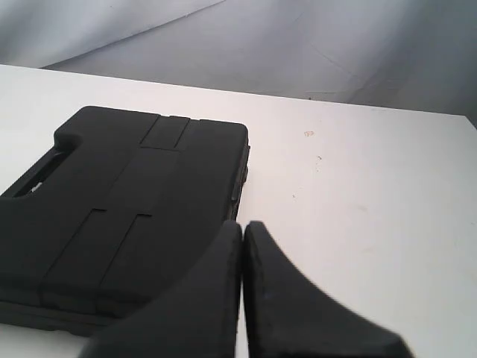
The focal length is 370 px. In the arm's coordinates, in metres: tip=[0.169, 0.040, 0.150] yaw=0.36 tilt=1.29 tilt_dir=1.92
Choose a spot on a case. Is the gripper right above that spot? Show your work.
Case: pixel (127, 209)
Where the gripper would land: below the image
Error right in the image: about -0.084 m
Error up in the image: about 0.143 m
Image right, in the arm's axes = (cos(yaw), sin(yaw)) = (cos(0.36), sin(0.36)) = (0.936, 0.352)
Image up, in the arm's axes = (-sin(yaw), cos(yaw)) = (-0.352, 0.936)
Move = error right * image right + error up * image up = -0.084 * (0.936, 0.352) + 0.143 * (-0.352, 0.936) = (-0.129, 0.104) m
Goal = tip + move = (0.169, 0.040) + (-0.129, 0.104) = (0.040, 0.144) m
Length of the move = sqrt((-0.129)^2 + 0.104^2) = 0.166 m
Lined up (within 0.02 m)? 0.166 >= 0.02, so no
